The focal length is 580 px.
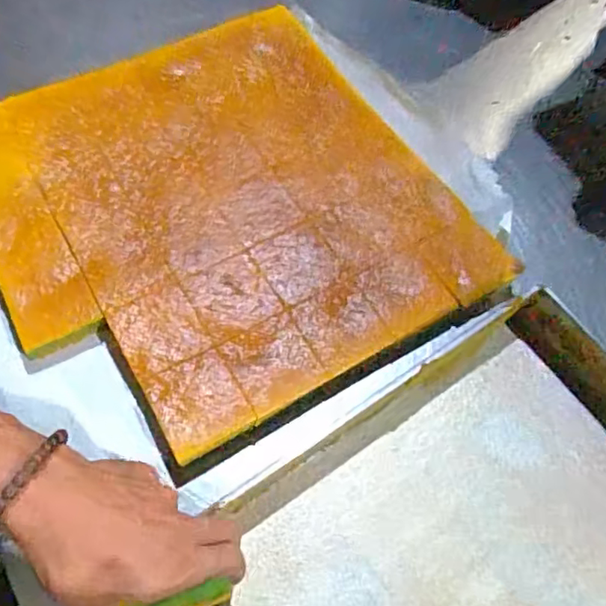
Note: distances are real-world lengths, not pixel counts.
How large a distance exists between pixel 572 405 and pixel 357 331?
0.638ft

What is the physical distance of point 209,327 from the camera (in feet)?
1.670

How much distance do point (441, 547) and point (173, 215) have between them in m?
0.366

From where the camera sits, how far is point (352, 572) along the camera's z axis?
0.471 m

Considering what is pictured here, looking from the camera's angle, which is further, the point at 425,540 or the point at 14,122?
the point at 14,122

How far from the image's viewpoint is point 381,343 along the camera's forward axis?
0.521 m

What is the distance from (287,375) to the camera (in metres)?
0.500

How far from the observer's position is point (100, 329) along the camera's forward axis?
50.8 centimetres

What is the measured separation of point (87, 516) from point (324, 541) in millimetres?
222

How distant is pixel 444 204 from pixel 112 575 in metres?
0.427

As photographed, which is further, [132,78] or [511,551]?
[132,78]

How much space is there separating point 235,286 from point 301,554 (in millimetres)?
227

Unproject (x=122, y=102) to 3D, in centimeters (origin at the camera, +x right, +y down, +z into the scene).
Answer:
(-18.8, -20.9, 58.3)

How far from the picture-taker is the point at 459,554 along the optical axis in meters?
0.487

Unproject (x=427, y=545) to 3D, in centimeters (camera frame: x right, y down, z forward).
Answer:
(9.7, 19.1, 48.8)

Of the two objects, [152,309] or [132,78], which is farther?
[132,78]

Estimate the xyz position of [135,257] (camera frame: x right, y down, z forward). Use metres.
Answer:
(-0.156, -0.042, 0.526)

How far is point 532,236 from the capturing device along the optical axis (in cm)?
65.5

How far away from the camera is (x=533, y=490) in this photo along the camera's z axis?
19.99 inches

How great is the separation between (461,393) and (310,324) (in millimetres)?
146

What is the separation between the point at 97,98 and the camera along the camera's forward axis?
0.581 m
